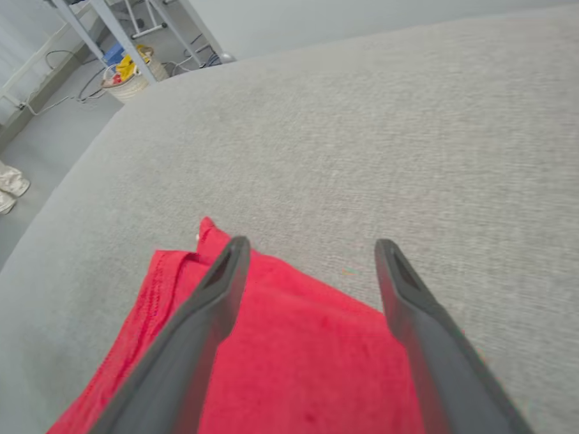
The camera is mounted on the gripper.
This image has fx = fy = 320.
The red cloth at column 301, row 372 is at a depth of 6.5 in.
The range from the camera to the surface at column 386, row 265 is 3.6 in.
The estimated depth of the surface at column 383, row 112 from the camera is 9.8 in.
